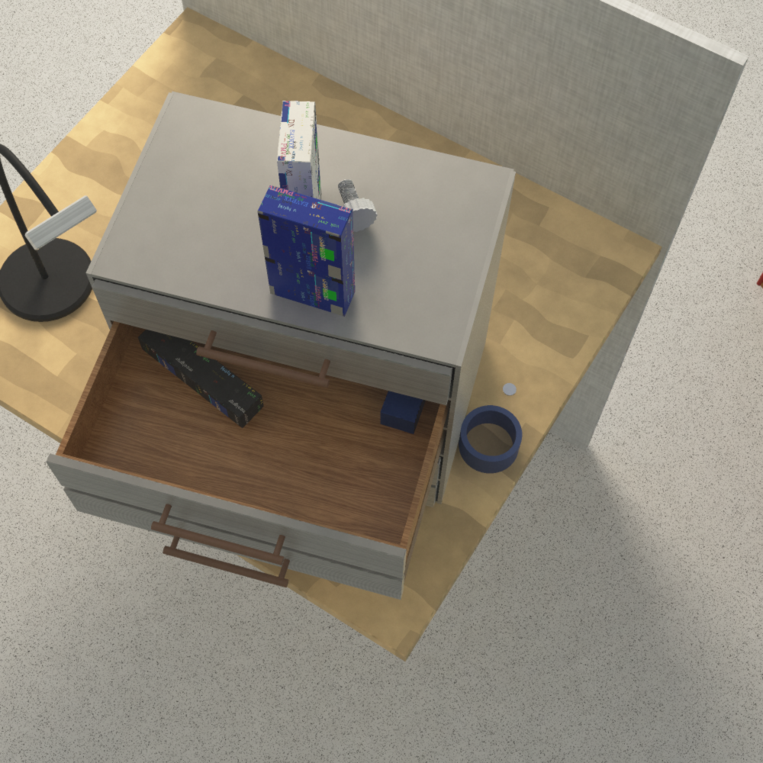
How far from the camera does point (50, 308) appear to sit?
192.0 centimetres

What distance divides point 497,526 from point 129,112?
123.9cm

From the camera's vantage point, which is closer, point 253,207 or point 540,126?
point 253,207

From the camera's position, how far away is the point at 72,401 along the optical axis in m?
1.86

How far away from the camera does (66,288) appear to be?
6.354 feet

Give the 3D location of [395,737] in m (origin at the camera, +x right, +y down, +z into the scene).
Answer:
(0.030, 0.757, 2.491)

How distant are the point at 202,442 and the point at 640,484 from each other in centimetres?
149.3

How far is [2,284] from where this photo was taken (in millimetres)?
1940

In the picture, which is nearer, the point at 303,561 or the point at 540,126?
the point at 303,561

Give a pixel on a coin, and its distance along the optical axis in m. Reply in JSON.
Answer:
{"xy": [509, 389], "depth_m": 1.876}

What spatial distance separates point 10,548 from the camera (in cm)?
267.3

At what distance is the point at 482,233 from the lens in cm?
146.1

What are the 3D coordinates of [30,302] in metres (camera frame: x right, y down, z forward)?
(-0.577, -0.130, 1.925)

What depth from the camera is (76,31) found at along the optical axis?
132.27 inches

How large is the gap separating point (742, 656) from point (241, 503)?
1.57 meters

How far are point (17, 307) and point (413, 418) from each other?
782mm

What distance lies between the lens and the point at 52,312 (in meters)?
1.92

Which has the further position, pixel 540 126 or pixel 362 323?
pixel 540 126
